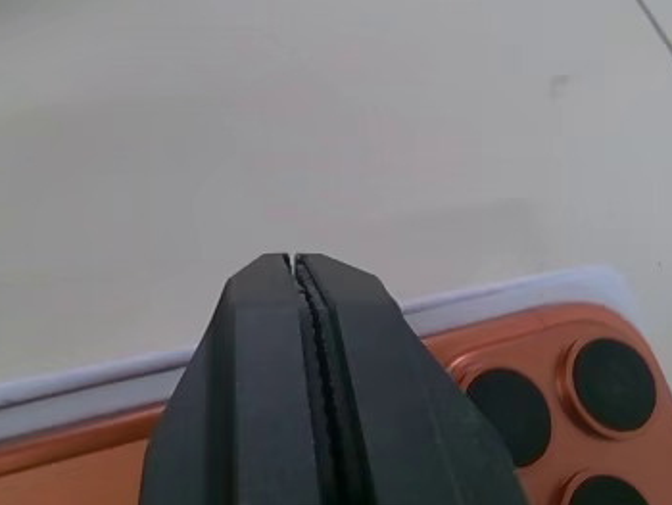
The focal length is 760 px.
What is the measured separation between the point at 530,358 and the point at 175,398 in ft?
0.235

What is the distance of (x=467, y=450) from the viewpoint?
6.6cm

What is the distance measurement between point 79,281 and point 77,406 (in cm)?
3.2

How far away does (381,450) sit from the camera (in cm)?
6.3

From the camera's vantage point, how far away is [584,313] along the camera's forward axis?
13.4cm

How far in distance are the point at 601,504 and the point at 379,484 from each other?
0.237 feet

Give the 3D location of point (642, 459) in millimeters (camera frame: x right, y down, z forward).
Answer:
(47, 32, 127)

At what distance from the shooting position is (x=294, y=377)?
69 mm

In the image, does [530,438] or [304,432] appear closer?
[304,432]

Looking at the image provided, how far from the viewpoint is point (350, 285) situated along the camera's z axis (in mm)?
85

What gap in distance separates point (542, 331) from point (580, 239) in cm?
5.9

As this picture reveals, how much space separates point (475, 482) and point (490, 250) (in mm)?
110

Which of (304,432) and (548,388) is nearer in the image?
(304,432)

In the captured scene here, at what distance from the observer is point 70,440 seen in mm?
95

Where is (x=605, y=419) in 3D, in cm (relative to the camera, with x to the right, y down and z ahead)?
(4.1, 2.6, 12.5)

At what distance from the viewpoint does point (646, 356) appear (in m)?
0.134

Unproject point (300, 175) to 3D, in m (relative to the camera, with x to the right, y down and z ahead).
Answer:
(-0.008, -0.016, 0.161)

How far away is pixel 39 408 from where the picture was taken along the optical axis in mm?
108

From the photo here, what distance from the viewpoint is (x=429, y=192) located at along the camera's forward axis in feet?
0.561
